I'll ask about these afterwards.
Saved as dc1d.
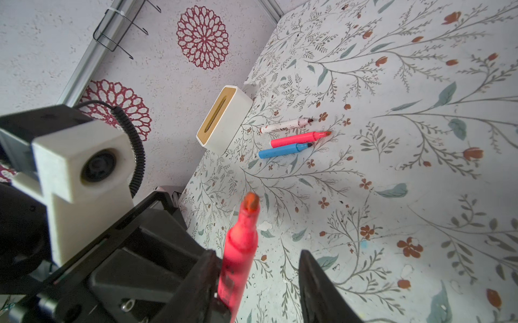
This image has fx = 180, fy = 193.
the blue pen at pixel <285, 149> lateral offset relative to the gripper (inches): right by 2.0
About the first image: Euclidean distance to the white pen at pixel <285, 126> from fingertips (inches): 10.8
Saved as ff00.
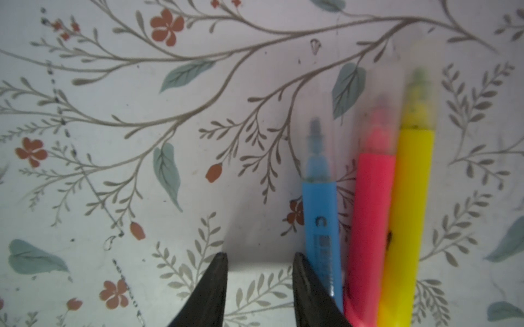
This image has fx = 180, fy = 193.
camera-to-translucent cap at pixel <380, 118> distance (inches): 3.3
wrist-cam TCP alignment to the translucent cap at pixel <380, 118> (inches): right by 2.2; up by 2.6
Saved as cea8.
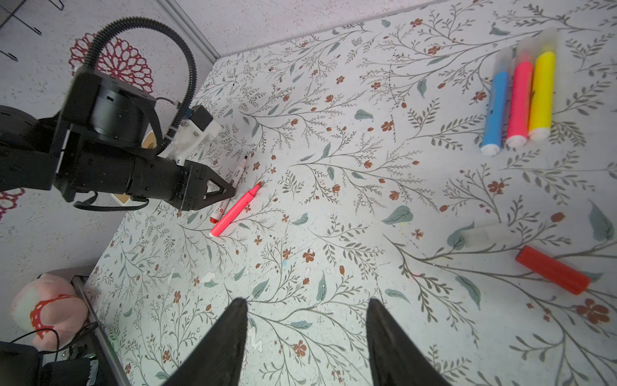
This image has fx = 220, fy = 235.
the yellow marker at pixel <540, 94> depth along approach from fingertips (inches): 6.8
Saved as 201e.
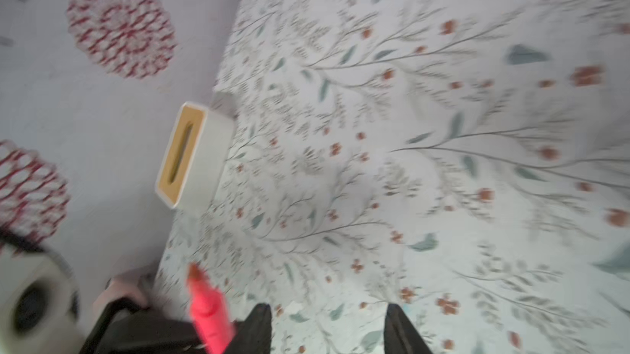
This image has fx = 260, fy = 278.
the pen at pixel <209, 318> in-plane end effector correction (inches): left by 2.1; down by 0.9
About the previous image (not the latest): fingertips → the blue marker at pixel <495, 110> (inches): 11.1
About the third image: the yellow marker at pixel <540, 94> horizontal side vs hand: right
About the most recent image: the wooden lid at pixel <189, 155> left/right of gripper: left
